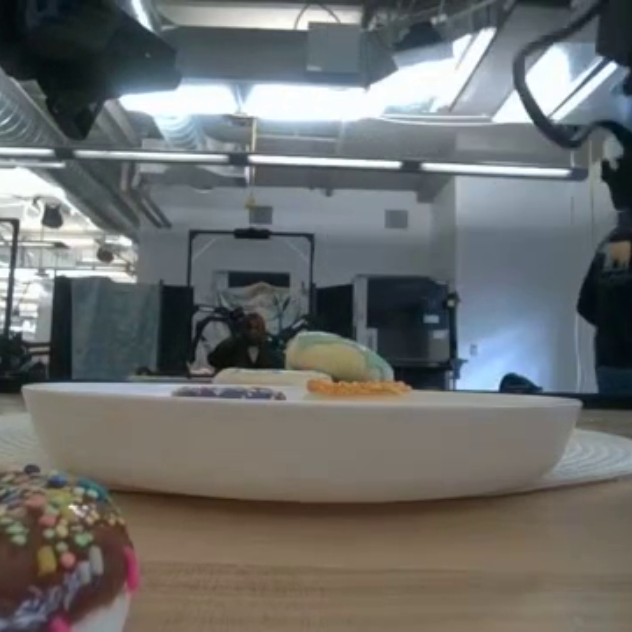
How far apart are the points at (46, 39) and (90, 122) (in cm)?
12.0
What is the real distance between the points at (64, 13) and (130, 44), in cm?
3.9
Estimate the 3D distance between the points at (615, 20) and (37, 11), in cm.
31.3
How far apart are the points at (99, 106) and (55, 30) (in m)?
0.118
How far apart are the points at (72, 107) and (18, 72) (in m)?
0.035
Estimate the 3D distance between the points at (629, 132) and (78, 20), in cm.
32.9
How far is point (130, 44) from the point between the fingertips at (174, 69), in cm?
2.8
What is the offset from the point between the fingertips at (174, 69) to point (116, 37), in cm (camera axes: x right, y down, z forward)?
-2.7, -0.8, -2.1
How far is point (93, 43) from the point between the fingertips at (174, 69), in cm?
4.6
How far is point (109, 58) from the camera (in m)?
0.318
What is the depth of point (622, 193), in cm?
36.8
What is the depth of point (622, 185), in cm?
36.8
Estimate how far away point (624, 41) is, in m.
0.312
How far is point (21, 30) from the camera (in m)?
0.294
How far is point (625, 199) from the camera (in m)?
0.366
